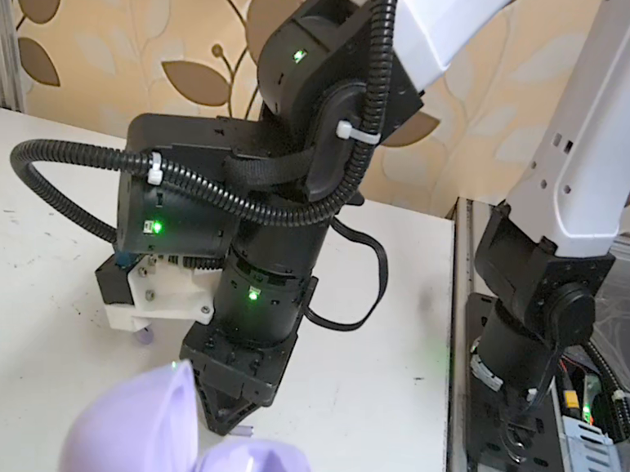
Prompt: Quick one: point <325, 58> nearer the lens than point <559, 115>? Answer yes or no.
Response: Yes

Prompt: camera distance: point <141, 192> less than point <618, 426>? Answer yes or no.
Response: Yes

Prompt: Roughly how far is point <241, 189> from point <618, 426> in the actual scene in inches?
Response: Roughly 15.6 in.

